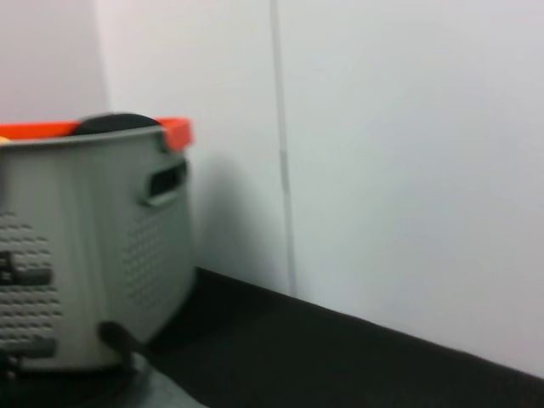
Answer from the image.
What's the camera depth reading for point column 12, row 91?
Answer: ~0.722 m
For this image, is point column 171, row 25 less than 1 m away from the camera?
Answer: yes
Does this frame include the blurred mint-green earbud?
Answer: no
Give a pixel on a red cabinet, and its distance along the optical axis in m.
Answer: not in view
